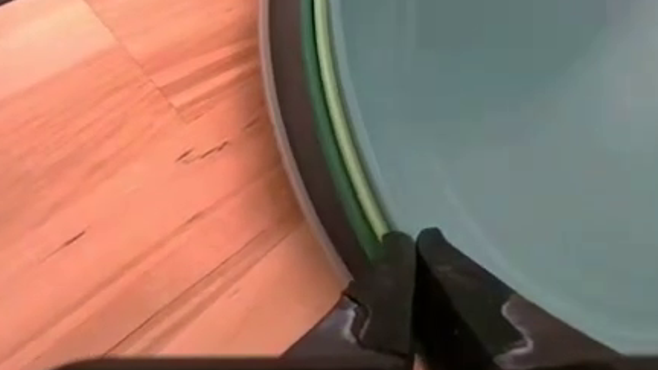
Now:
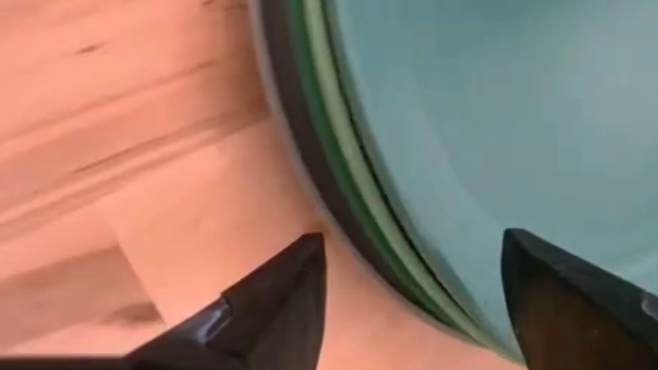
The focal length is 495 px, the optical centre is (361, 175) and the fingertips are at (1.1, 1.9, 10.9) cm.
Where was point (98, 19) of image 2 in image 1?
[78, 205]
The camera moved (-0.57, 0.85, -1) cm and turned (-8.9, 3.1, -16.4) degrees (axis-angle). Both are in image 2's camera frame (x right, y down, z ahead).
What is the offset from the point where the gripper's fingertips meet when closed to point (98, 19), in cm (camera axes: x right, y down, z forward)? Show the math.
In image 1: (78, 205)
Lens distortion: small
Corrected for the turn = (78, 205) rotated by (8.9, -3.1, 16.4) degrees = (51, 39)
Shift in x = 51 - 98 = -47 px
Pixels from centre = 51 - 361 = -310 px
Depth = (focal length * move right - pixels from centre * move ahead) / shift = (495 * (-0.57) - (-310) * (-1)) / (-47) = (-282.15 - 310) / (-47) = -592.15 / (-47) = 12.6 cm
Right of the camera = (x - centre x) * depth / focal length = (98 - 361) * 12.6 / 495 = -6.7 cm
Down from the camera = (y - centre y) * depth / focal length = (19 - 175) * 12.6 / 495 = -4.0 cm
Offset = (right, down, depth) - fingertips = (-6.7, -4.0, 12.6) - (1.1, 1.9, 10.9) = (-7.8, -5.9, 1.7) cm
If I closed now, would that point be between the fingertips? no
